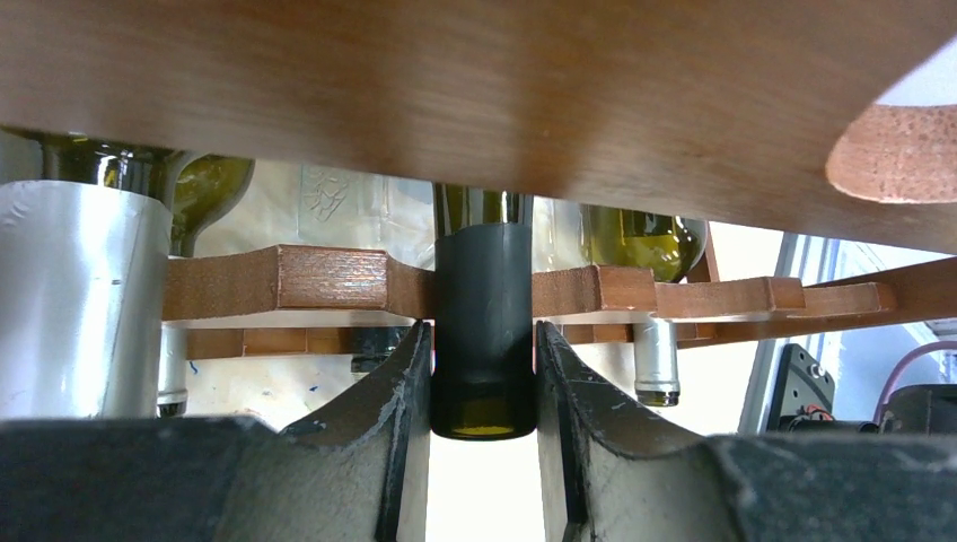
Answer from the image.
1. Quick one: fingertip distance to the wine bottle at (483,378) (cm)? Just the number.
2.4
